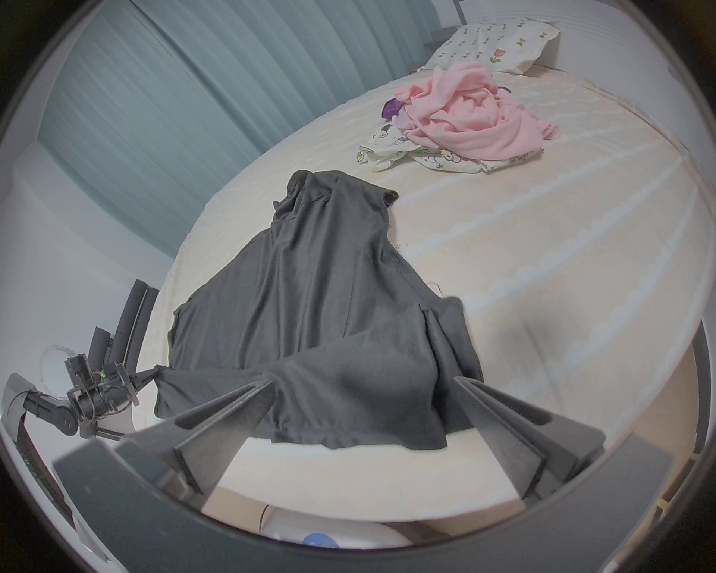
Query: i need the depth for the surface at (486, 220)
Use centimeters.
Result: 17.6 cm
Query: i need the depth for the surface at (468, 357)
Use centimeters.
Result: 12.0 cm
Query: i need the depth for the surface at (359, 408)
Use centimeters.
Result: 13.0 cm
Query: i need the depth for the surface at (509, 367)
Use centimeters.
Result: 11.3 cm
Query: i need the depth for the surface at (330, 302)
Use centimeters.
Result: 20.6 cm
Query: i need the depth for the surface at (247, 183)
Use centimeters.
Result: 71.2 cm
